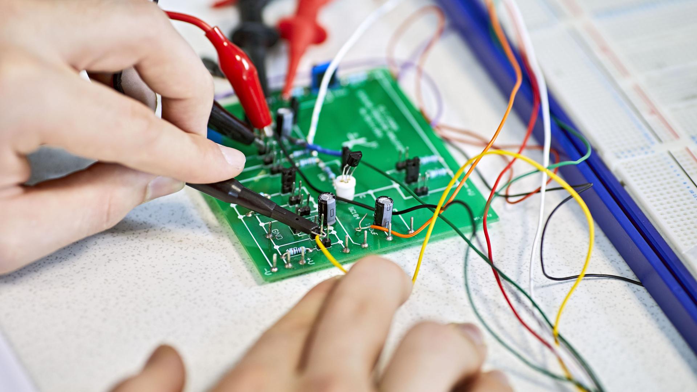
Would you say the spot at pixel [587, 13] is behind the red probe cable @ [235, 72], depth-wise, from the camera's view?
Yes.

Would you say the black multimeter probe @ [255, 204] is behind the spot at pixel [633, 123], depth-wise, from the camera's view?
No.

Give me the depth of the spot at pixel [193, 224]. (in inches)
Approx. 16.0 in.

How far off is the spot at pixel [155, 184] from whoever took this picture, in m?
Approx. 0.385 m.

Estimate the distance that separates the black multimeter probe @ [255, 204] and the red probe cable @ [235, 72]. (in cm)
Approx. 6.4 cm.

